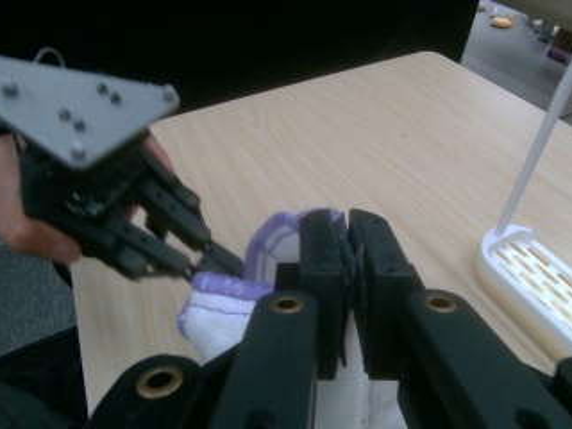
Is the camera more than 30 centimetres away from pixel x=417, y=183? Yes or no?

Yes.

Is the camera more than 80 centimetres away from pixel x=506, y=263? Yes or no?

No.

Is the camera more than 150 centimetres away from pixel x=161, y=27? Yes or no?

No.

Is the camera more than 47 centimetres away from pixel x=50, y=319? Yes or no?

Yes.

Is the camera more than 110 centimetres away from pixel x=394, y=124? Yes or no?

No.

Is the camera more than 100 centimetres away from pixel x=478, y=24? Yes or no?

Yes.

